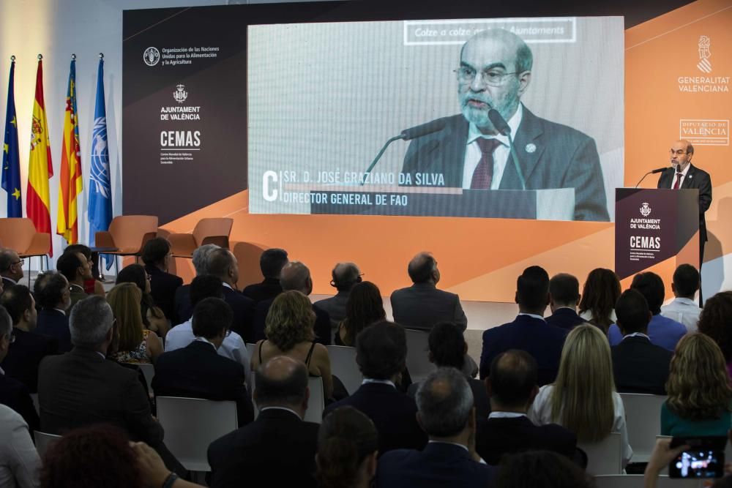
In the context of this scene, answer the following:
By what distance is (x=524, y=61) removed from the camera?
28.7 ft

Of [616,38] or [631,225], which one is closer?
[631,225]

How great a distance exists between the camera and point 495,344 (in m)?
3.73

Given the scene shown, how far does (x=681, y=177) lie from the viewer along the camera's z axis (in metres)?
8.08

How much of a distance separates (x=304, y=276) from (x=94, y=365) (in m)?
2.06

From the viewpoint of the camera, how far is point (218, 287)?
441 cm

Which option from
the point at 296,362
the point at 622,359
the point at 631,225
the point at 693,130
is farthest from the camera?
the point at 693,130

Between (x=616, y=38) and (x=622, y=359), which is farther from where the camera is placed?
(x=616, y=38)

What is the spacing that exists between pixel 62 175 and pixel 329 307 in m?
6.69

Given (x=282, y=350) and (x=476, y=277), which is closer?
(x=282, y=350)

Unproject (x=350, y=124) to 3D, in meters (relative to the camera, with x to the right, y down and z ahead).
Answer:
(-0.17, -1.35, 9.38)

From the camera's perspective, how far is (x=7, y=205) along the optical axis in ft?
34.1

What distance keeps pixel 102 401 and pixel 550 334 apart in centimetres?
194

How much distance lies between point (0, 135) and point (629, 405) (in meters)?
9.84

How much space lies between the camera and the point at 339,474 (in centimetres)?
186

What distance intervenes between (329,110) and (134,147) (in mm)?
2597

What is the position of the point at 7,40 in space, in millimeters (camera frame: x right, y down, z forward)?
(-4756, -2701, 10992)

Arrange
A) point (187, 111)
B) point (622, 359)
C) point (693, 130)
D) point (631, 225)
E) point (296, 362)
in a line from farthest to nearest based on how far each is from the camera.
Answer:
point (187, 111) → point (693, 130) → point (631, 225) → point (622, 359) → point (296, 362)

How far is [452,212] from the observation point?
30.0ft

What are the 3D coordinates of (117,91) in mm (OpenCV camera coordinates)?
(-3184, -1951, 10609)

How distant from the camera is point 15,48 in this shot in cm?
1099

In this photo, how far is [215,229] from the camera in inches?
376

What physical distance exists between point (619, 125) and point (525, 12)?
1.55m
